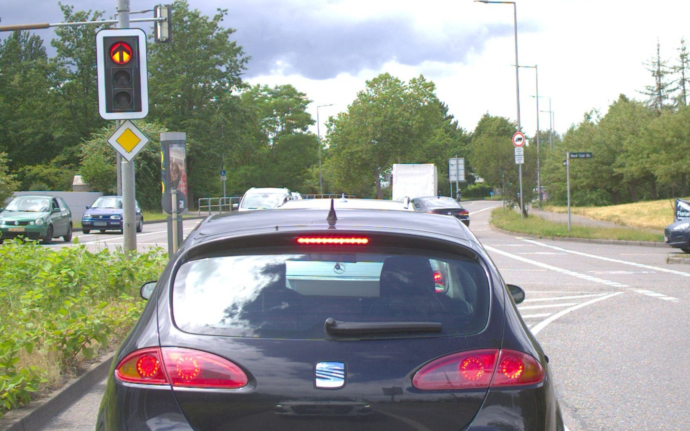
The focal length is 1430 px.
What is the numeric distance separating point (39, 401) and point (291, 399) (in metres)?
4.88

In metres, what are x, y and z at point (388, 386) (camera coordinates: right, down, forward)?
(0.15, 0.57, 4.83)

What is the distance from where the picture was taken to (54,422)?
9212 millimetres

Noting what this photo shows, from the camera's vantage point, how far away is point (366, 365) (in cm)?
488

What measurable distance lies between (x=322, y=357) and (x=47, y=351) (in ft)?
21.2

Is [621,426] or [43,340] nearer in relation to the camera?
[621,426]

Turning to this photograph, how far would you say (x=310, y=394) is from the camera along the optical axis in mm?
4746

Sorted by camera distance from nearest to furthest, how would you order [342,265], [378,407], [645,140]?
[378,407] → [342,265] → [645,140]

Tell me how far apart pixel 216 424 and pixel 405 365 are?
0.69 m

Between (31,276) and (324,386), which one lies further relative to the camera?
(31,276)

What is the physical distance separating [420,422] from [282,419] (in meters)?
0.46

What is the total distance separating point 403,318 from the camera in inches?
214

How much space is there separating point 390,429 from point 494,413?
1.29 ft

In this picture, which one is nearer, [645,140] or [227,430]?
[227,430]

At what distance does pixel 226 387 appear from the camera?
16.1 feet

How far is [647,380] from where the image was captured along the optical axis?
12.0m

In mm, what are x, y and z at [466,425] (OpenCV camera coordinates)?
(414, 712, 4870)

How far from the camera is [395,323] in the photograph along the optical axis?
18.1ft

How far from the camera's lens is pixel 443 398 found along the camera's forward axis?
486 centimetres

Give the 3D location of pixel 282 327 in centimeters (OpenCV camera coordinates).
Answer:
(-23, 41, 532)

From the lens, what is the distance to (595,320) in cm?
1764

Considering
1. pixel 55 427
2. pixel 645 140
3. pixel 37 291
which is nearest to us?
pixel 55 427

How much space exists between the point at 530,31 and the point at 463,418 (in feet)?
205
